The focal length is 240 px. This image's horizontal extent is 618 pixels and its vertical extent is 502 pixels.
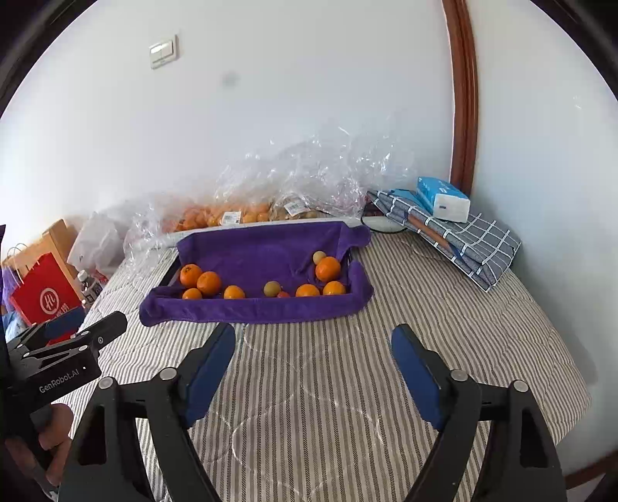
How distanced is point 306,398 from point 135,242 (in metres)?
0.490

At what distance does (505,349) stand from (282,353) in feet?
1.018

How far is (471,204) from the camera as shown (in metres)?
0.591

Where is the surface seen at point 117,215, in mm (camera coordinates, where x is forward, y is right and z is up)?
(606, -683, 165)

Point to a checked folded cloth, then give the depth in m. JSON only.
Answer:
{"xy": [462, 239], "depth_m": 0.355}

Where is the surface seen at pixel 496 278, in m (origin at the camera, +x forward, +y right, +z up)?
(0.307, 0.302, -0.027)

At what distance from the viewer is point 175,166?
1.804 ft

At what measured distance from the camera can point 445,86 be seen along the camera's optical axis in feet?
1.491

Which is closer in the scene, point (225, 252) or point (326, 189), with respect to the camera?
point (225, 252)

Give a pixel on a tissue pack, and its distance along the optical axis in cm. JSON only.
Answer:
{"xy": [441, 198], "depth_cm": 43.1}

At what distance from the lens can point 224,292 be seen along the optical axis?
1.115ft

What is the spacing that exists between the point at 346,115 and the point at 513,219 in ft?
1.617

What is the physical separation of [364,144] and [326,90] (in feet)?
0.577

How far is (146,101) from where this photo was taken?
42.5cm

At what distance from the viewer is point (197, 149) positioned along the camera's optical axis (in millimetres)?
533

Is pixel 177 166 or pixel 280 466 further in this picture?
pixel 177 166

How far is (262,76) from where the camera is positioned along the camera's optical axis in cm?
44.4

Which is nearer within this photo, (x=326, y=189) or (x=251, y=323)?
(x=251, y=323)

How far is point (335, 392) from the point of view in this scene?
0.235 metres

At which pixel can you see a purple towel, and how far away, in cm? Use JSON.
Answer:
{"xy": [248, 309], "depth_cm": 31.3}
